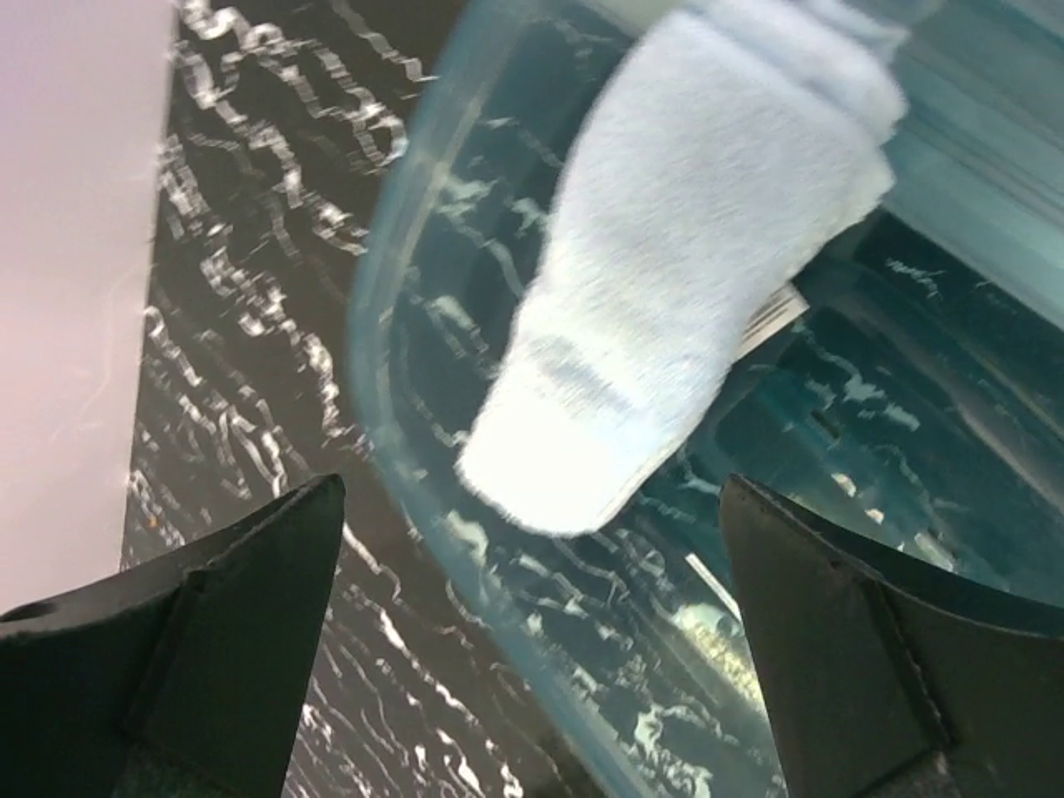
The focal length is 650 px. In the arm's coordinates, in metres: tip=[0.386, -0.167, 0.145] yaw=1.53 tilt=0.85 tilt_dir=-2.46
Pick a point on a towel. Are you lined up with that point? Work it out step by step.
Towel: pixel (725, 153)
Going straight down, the gripper lands at: (674, 417)
Offset right in the image ~ 0.015 m
Offset up in the image ~ 0.077 m
Image right, in the arm's axes = (cos(yaw), sin(yaw)) = (cos(1.53), sin(1.53)) = (0.041, 0.999)
Image up, in the arm's axes = (-sin(yaw), cos(yaw)) = (-0.999, 0.041)
Move = offset right * image right + offset up * image up = 0.015 * (0.041, 0.999) + 0.077 * (-0.999, 0.041) = (-0.076, 0.018) m
Goal = tip + move = (0.386, -0.167) + (-0.076, 0.018) = (0.310, -0.149) m
Distance to move = sqrt((-0.076)**2 + 0.018**2) = 0.078 m
Lined up (within 0.02 m)? 0.078 >= 0.02, so no
